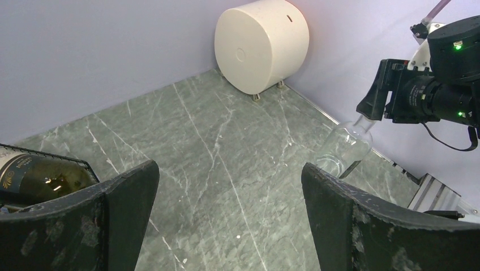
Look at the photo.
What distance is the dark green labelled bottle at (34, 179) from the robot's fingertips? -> approx. 327 mm
